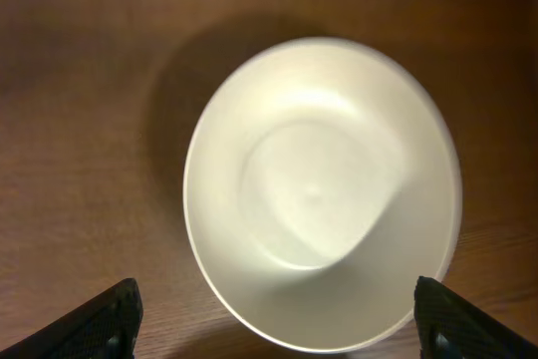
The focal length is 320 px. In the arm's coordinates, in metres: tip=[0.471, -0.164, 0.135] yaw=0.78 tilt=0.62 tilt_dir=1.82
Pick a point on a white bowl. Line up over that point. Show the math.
White bowl: at (321, 187)
Going straight down, the gripper lands at: (207, 250)
Offset right in the picture ~ 0.092 m
Offset up in the picture ~ 0.044 m
Picture right, in the arm's axes = (cos(yaw), sin(yaw)) = (cos(0.78), sin(0.78)) = (0.711, 0.703)
Picture up, in the arm's axes = (-sin(yaw), cos(yaw)) = (-0.703, 0.711)
Move = offset right * picture right + offset up * picture up = 0.092 * (0.711, 0.703) + 0.044 * (-0.703, 0.711) = (0.034, 0.096) m
Goal = tip + move = (0.471, -0.164) + (0.034, 0.096) = (0.505, -0.068) m
Distance to move = sqrt(0.034**2 + 0.096**2) = 0.102 m
Lined up before moving (within 0.02 m)? 0.102 >= 0.02, so no
